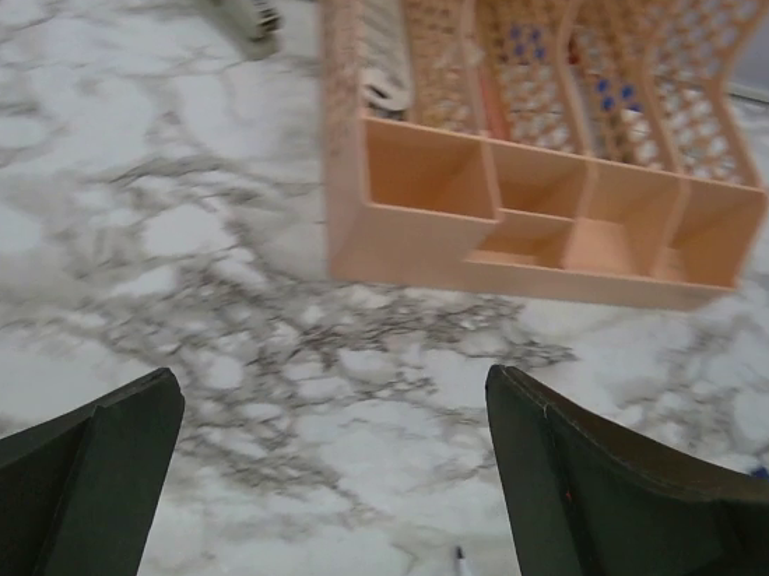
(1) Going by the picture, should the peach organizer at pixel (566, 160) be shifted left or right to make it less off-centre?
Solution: left
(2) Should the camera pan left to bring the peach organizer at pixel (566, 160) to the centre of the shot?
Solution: no
